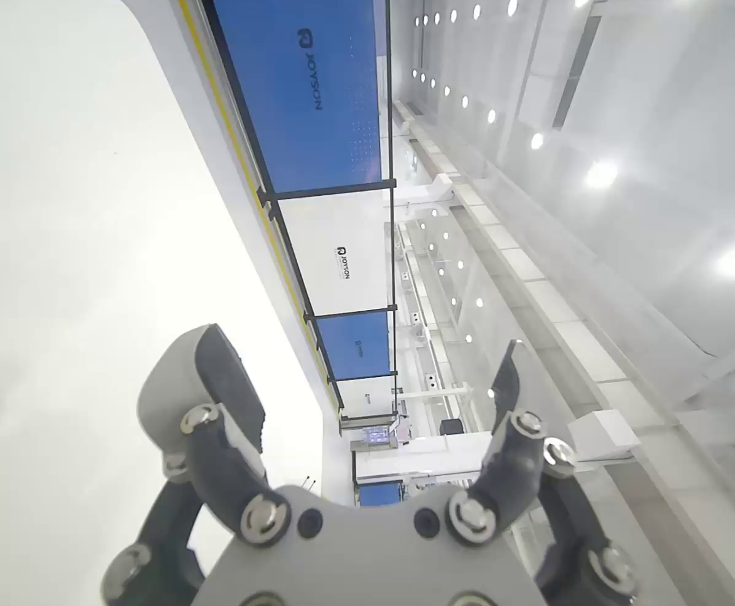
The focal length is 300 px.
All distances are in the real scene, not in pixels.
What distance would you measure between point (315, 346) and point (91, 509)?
10.127 ft

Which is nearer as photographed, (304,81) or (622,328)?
(304,81)

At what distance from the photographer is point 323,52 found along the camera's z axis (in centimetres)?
181.1

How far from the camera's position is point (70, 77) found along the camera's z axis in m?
0.22

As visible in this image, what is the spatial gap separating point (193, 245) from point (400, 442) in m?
4.29

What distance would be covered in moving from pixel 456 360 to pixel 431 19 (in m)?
7.19

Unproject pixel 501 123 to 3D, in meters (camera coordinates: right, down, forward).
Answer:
(2.173, -2.909, 4.732)

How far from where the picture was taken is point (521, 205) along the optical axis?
455.2cm

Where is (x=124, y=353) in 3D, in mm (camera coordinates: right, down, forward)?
(-210, 44, 234)

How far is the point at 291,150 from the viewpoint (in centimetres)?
211.5

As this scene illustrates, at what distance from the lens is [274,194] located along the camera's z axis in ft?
7.31

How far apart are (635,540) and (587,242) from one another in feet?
10.78

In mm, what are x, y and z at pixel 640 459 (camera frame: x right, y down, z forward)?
(2638, 1499, 2463)

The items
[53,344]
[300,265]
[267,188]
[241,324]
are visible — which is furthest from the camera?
[300,265]

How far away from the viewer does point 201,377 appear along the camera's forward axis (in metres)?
0.09

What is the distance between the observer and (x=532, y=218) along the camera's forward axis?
435.6cm

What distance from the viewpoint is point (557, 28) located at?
3.47 m

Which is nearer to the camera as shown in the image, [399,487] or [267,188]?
[267,188]

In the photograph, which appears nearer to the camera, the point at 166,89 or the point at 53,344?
the point at 53,344

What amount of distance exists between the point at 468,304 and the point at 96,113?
5.88 metres

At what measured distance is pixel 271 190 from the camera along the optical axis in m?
2.25

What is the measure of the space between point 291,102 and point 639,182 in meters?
3.33

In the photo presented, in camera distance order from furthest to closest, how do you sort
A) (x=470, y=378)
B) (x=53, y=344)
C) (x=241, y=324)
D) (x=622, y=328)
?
(x=470, y=378), (x=622, y=328), (x=241, y=324), (x=53, y=344)
